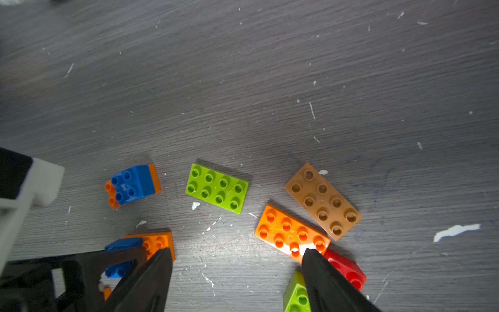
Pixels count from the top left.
[request] If the blue brick at x=132, y=183 were slid straight up to the top edge of the photo, would it still be in the right half?
[reply] no
[request] Horizontally in the camera view, the space between the long orange lego brick at x=323, y=202 and the green brick at x=214, y=186 lies on which side of the green brick at x=214, y=186, right or left?
[reply] right
[request] A vertical partition drawn in the image halfway between the green brick at x=214, y=186 and the long orange lego brick at x=323, y=202 splits the picture in two. Which part holds the long orange lego brick at x=323, y=202: right or left?
[reply] right
[request] To move the blue brick at x=132, y=183 off the picture by the shortest route, should it be slid right or left?
[reply] left
